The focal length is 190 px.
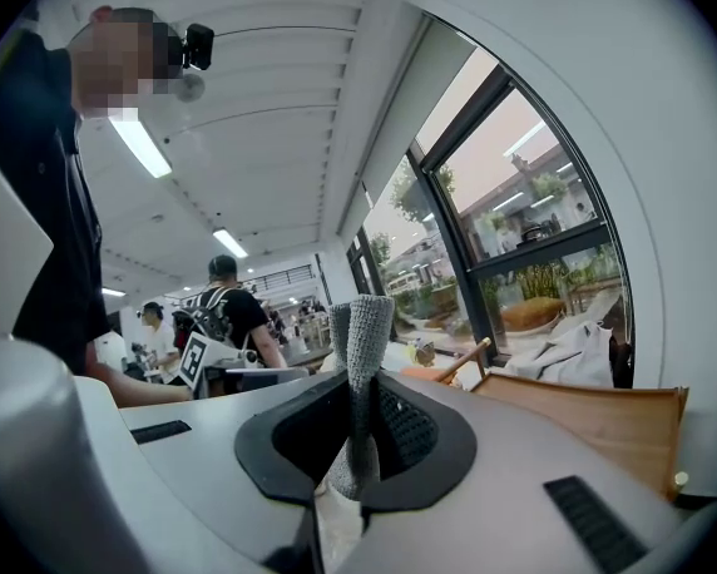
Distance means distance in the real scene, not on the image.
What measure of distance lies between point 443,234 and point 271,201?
242.5cm

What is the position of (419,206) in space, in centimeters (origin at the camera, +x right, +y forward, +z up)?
(50.6, 145.8, 67.1)

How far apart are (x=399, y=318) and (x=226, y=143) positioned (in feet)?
9.604

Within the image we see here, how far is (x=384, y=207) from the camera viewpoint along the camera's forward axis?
1.975m

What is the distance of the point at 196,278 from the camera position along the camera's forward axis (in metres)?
3.327

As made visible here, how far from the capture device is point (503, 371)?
954 mm

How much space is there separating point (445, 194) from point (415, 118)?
0.575 metres

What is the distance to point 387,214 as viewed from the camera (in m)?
1.971

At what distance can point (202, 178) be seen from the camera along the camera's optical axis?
1583mm

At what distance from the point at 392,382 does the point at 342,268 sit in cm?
374.4

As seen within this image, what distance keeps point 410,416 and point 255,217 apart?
10.959 feet

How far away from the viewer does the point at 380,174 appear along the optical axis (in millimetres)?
1665

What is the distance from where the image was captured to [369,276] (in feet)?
9.713

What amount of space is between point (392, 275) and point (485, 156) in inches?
67.10

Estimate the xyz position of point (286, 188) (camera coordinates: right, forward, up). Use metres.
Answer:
(-1.001, 2.342, 1.354)

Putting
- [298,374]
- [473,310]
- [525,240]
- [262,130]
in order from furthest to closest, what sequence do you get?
[262,130], [473,310], [525,240], [298,374]

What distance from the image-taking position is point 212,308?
0.826 metres

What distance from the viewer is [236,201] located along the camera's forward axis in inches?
86.12

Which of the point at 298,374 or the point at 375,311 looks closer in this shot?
the point at 375,311

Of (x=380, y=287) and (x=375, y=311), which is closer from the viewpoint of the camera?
(x=375, y=311)

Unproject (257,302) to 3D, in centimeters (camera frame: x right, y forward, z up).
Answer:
(-58.1, 101.9, -9.3)

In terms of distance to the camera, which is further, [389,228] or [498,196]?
[389,228]

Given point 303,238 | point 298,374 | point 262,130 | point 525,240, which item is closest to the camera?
point 298,374
